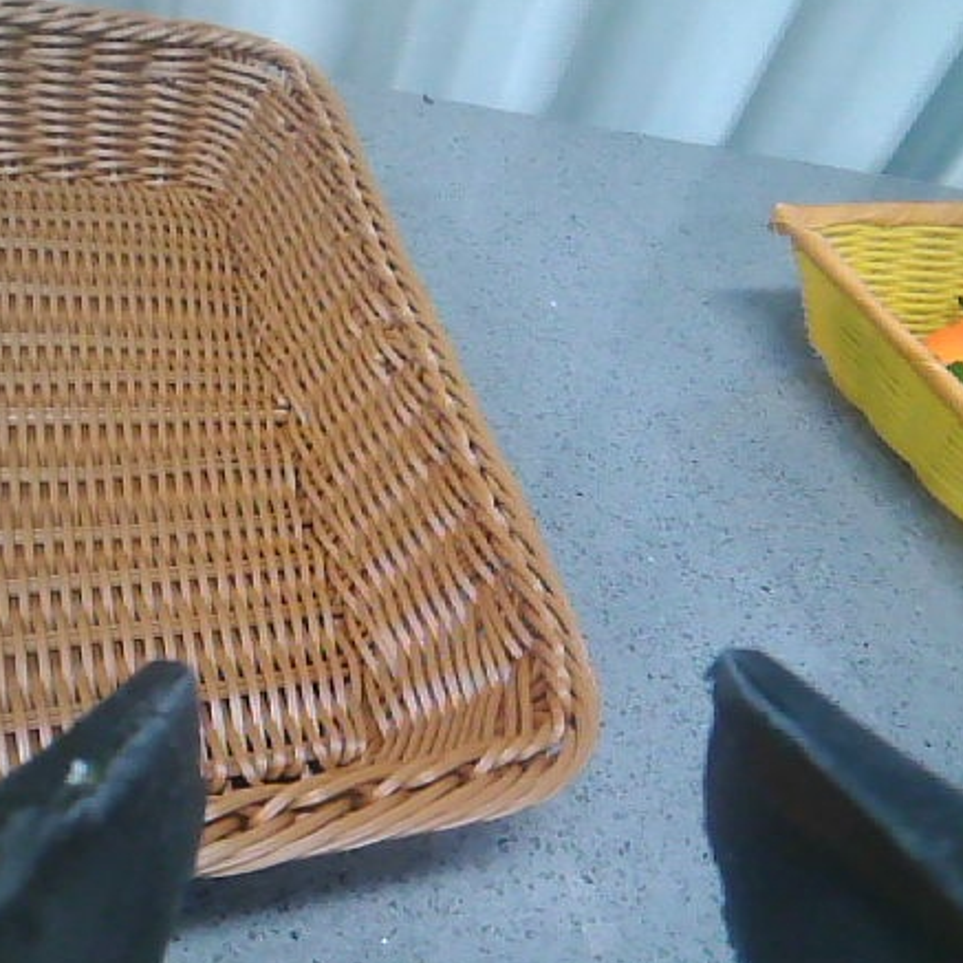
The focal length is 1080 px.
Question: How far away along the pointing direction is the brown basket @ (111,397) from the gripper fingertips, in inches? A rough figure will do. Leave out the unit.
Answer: 9

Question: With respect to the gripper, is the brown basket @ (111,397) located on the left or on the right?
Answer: left

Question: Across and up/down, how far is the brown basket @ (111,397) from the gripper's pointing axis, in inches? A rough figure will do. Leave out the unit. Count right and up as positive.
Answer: -4, -1

